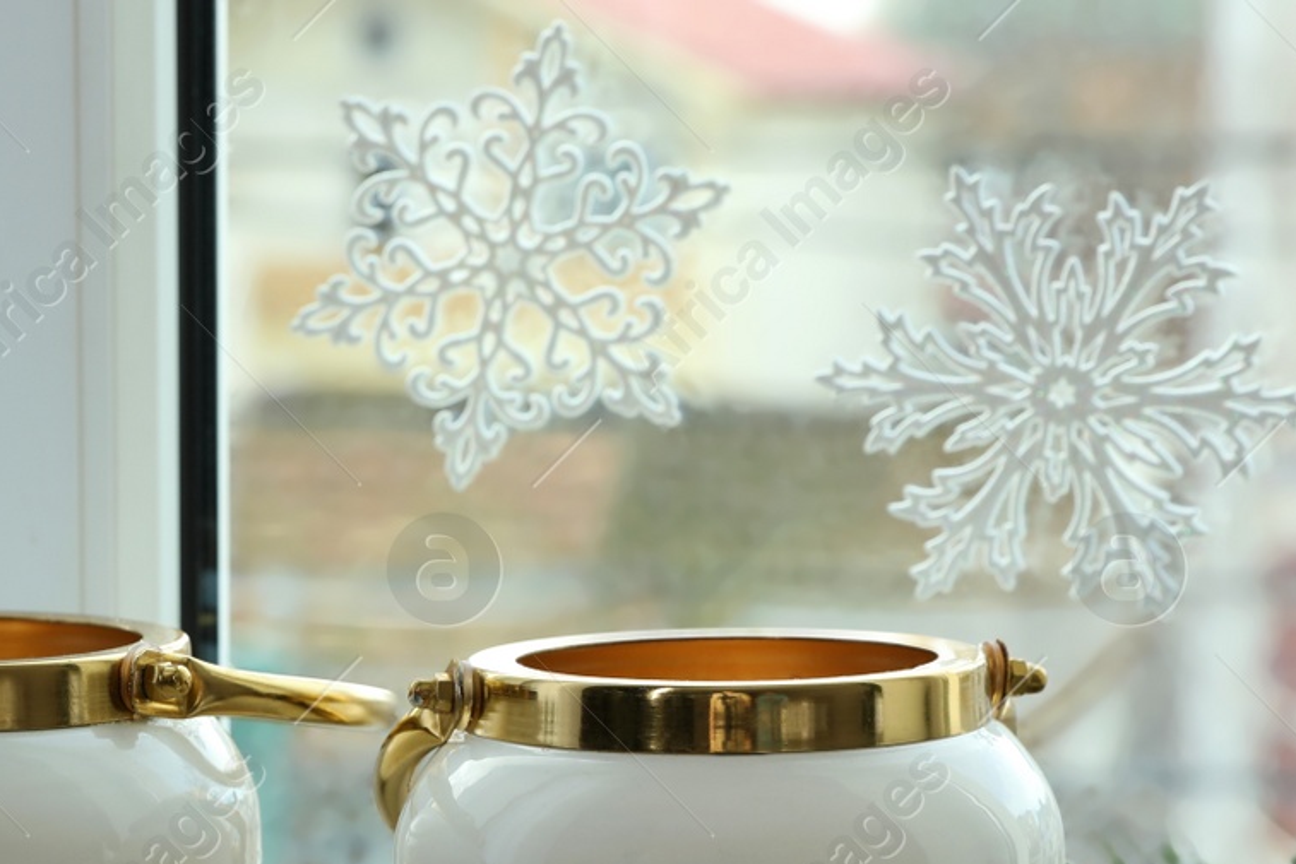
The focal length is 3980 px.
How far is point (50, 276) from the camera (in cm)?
96.8
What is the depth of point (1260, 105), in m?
0.906
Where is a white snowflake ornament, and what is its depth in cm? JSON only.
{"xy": [1065, 389], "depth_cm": 92.2}
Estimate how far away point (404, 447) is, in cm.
97.7
